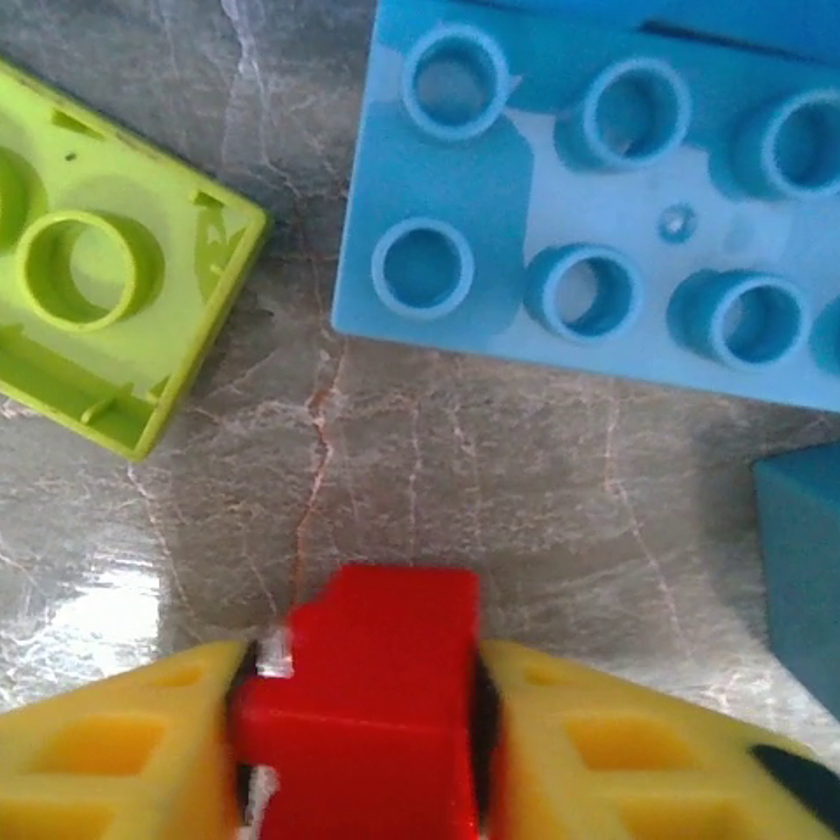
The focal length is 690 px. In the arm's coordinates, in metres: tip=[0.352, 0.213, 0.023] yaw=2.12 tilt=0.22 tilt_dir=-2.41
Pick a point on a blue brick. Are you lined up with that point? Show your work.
Blue brick: pixel (833, 503)
Where the gripper would land: (363, 671)
Error right in the picture ≈ 0.054 m
Error up in the picture ≈ 0.028 m
Picture right, in the arm's axes = (cos(yaw), sin(yaw)) = (cos(2.12), sin(2.12)) = (-0.522, 0.853)
Picture up, in the arm's axes = (-sin(yaw), cos(yaw)) = (-0.853, -0.522)
Move = error right * picture right + error up * picture up = 0.054 * (-0.522, 0.853) + 0.028 * (-0.853, -0.522) = (-0.052, 0.031) m
Target = tip + move = (0.352, 0.213) + (-0.052, 0.031) = (0.300, 0.244) m
Length of the move = sqrt((-0.052)^2 + 0.031^2) = 0.061 m
Lined up (within 0.02 m)? 0.061 >= 0.02, so no
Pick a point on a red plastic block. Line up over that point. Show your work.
Red plastic block: pixel (363, 734)
Where the gripper would land: (363, 671)
Error right in the picture ≈ 0.001 m
Error up in the picture ≈ 0.013 m, ignoring height (the point only appears below the landing spot because of the viewpoint)
Picture right, in the arm's axes = (cos(yaw), sin(yaw)) = (cos(2.12), sin(2.12)) = (-0.522, 0.853)
Picture up, in the arm's axes = (-sin(yaw), cos(yaw)) = (-0.853, -0.522)
Move = error right * picture right + error up * picture up = 0.001 * (-0.522, 0.853) + 0.013 * (-0.853, -0.522) = (-0.012, -0.006) m
Target = tip + move = (0.352, 0.213) + (-0.012, -0.006) = (0.340, 0.207) m
Length of the move = sqrt((-0.012)^2 + (-0.006)^2) = 0.013 m
Lined up to begin with (within 0.02 m)? 0.013 < 0.02, so yes
